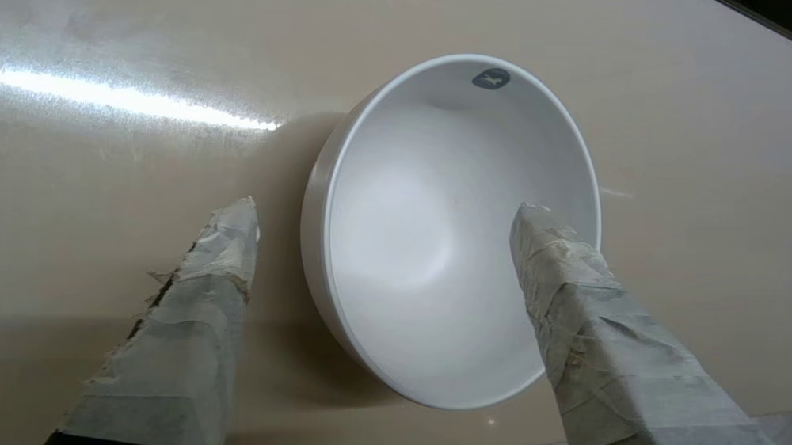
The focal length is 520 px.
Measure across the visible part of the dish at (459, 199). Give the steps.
Physical size ~ 11.3 cm
Edge pixels: (378, 378), (520, 68)
Size in pixels = sqrt((520 - 378)**2 + (378 - 68)**2) = 341 px
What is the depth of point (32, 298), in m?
0.16
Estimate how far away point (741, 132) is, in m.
0.37
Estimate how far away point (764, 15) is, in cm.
37.3
